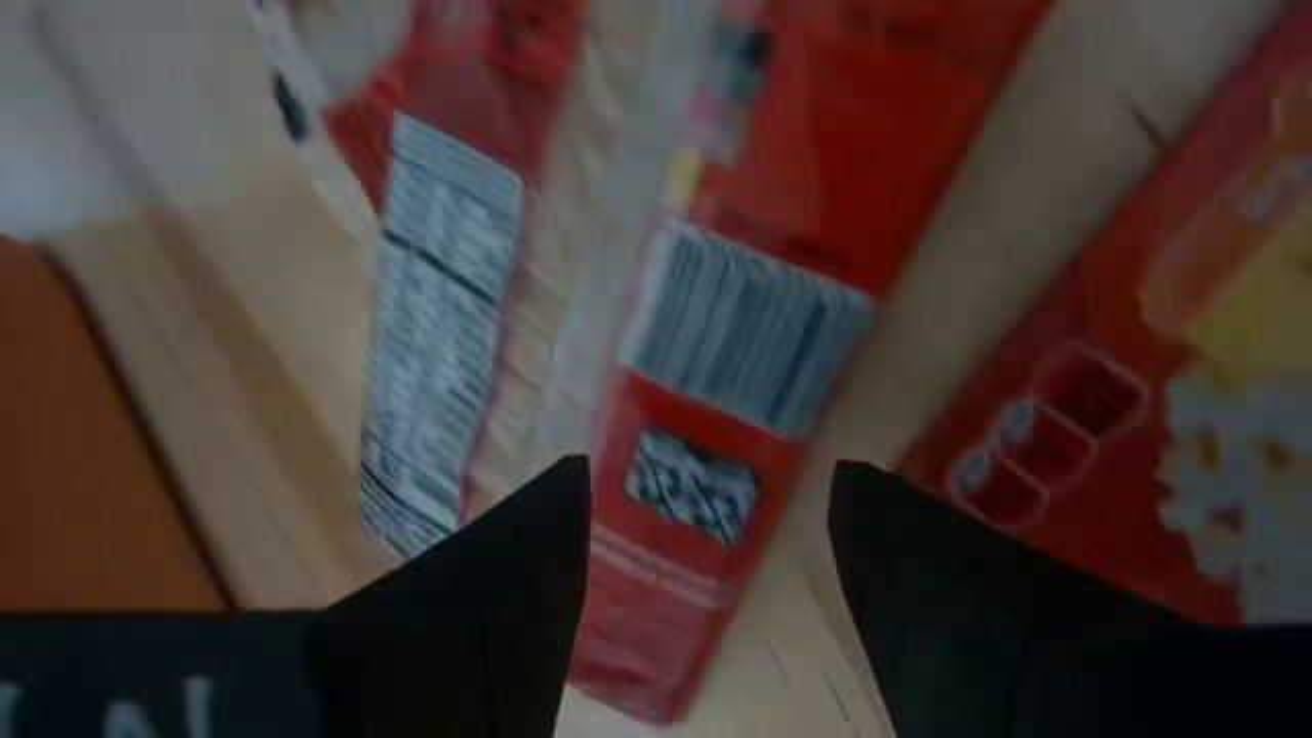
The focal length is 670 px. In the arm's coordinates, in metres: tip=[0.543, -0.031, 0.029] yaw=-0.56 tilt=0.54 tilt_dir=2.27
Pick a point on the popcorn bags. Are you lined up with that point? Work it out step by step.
Popcorn bags: at (741, 308)
Going straight down, the gripper lands at: (747, 470)
Offset right in the picture ≈ -0.001 m
Offset up in the picture ≈ 0.029 m
Picture right, in the arm's axes = (cos(yaw), sin(yaw)) = (cos(-0.56), sin(-0.56)) = (0.847, -0.531)
Picture up, in the arm's axes = (-sin(yaw), cos(yaw)) = (0.531, 0.847)
Move = offset right × picture right + offset up × picture up = -0.001 × (0.847, -0.531) + 0.029 × (0.531, 0.847) = (0.015, 0.025) m
Goal = tip + move = (0.543, -0.031) + (0.015, 0.025) = (0.558, -0.006) m
Distance to move = √(0.015² + 0.025²) = 0.029 m
Lined up (within 0.02 m)? 0.029 ≥ 0.02, so no
